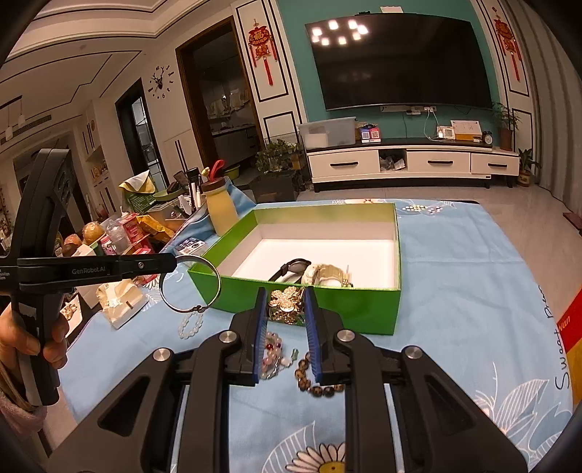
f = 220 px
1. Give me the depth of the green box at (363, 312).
Approx. 8.4 in.
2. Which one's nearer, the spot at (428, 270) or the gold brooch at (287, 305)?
The gold brooch at (287, 305).
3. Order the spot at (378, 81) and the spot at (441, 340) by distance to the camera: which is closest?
The spot at (441, 340).
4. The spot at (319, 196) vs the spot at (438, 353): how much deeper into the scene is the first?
Approx. 69.0 in.
